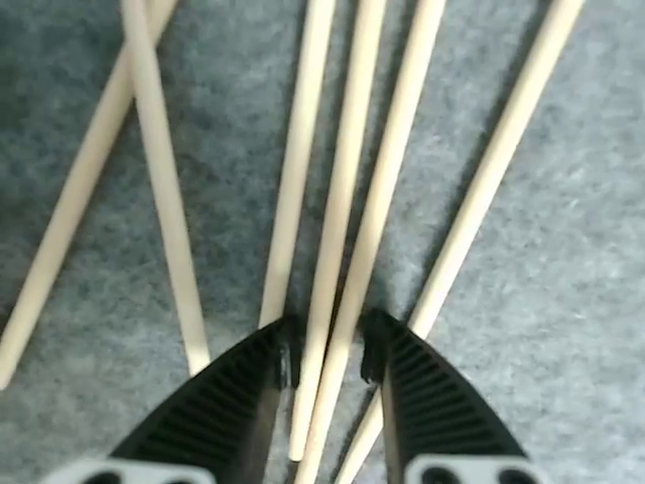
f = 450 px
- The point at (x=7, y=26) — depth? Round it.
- 3 inches
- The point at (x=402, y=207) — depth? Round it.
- 4 inches
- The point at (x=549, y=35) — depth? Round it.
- 3 inches
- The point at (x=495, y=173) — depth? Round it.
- 4 inches
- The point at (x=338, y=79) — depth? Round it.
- 4 inches
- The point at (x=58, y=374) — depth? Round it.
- 4 inches
